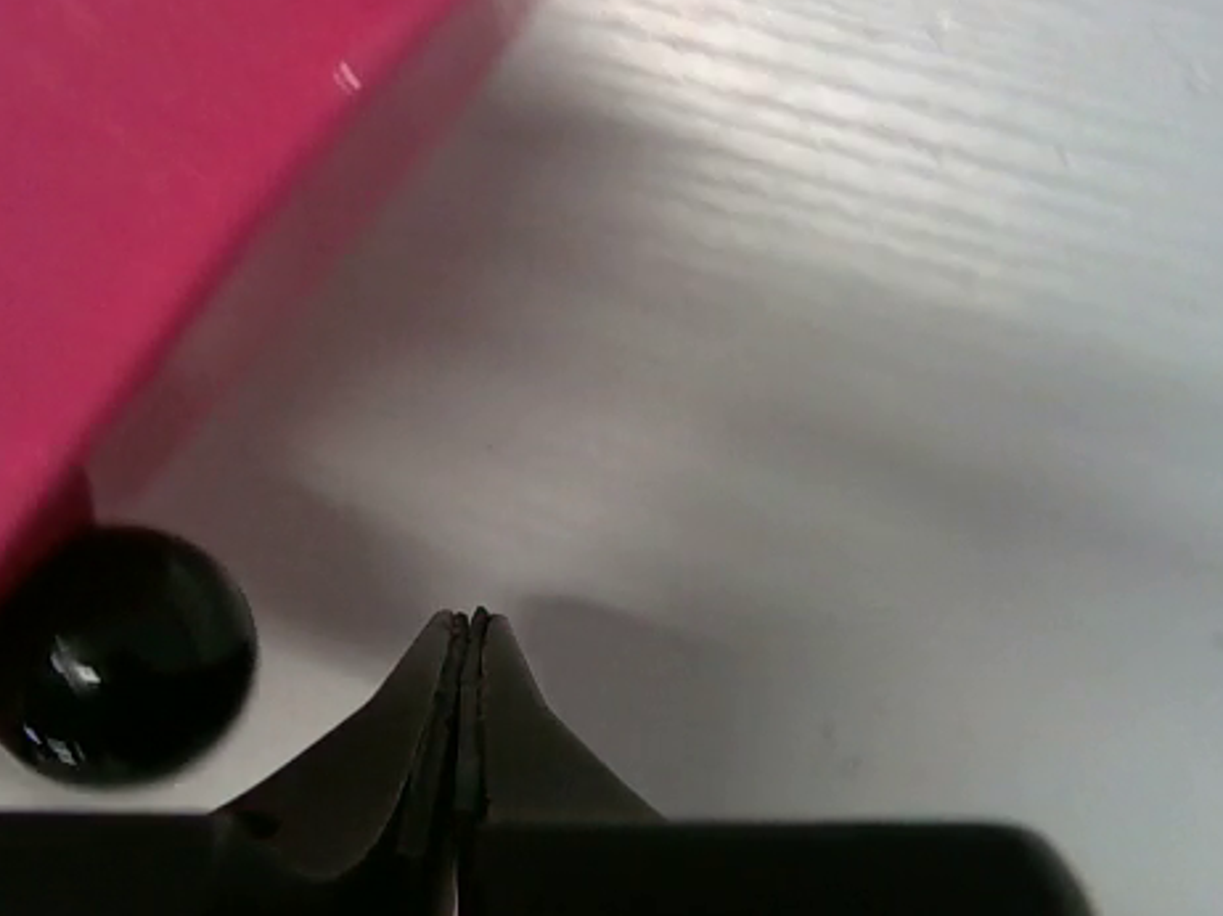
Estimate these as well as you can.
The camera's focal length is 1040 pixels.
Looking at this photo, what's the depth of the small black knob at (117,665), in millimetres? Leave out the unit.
125
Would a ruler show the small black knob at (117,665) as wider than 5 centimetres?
No
